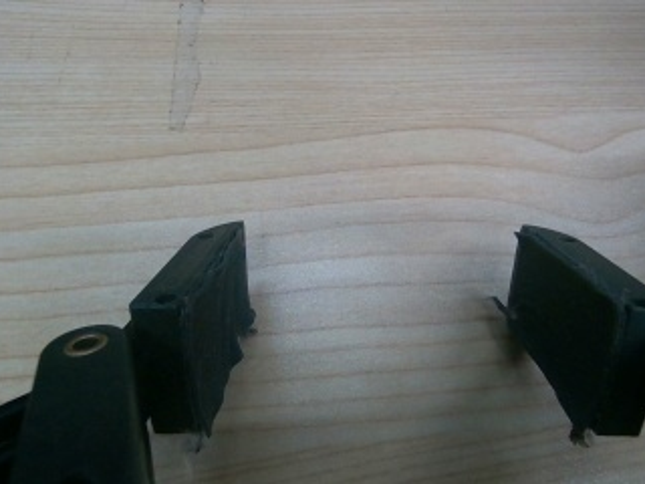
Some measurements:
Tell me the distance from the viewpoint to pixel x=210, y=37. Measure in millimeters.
158mm.
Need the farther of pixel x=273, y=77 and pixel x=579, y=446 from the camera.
Pixel x=273, y=77.
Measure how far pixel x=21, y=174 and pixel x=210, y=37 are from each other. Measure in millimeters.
77mm.
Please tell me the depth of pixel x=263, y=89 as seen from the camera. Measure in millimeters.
144mm.
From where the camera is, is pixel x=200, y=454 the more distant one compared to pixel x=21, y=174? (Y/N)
N.
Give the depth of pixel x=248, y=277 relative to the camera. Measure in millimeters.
113mm.
